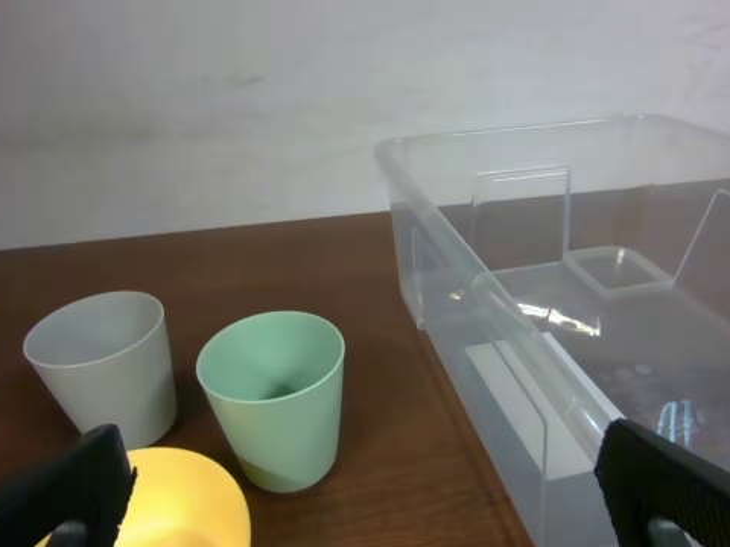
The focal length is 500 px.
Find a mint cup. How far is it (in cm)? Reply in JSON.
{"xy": [271, 359], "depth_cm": 30.7}
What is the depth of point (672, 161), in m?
0.440
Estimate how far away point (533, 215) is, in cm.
47.0
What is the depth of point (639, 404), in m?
0.330
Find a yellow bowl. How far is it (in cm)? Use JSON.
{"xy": [187, 506], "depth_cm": 25.9}
